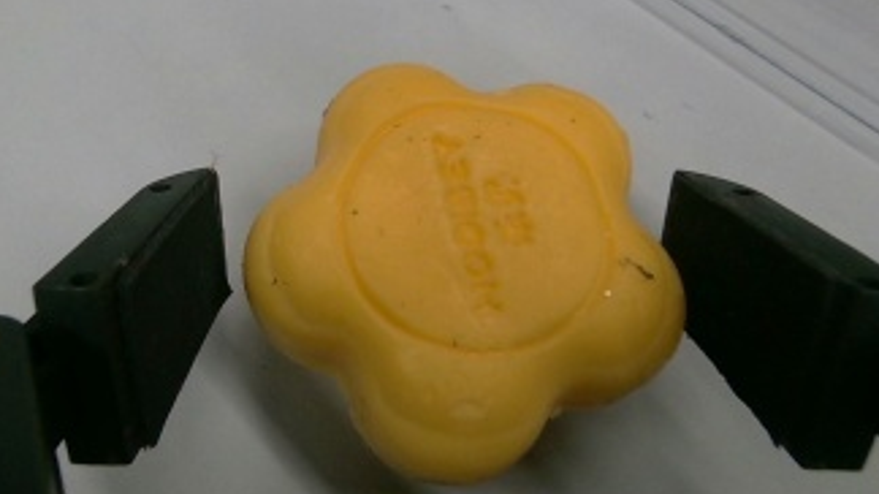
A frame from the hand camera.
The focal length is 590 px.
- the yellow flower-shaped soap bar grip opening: 2.4in
